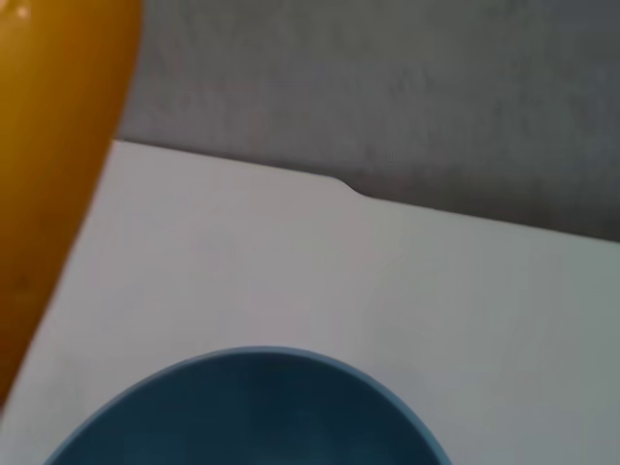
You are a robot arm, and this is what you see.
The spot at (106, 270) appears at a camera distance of 562 millimetres.
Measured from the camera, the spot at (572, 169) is 500 millimetres away.
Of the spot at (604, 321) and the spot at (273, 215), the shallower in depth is the spot at (604, 321).
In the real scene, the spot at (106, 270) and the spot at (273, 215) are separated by 171 millimetres, point to point.
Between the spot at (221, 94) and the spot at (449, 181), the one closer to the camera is the spot at (449, 181).
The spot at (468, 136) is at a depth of 536 millimetres.
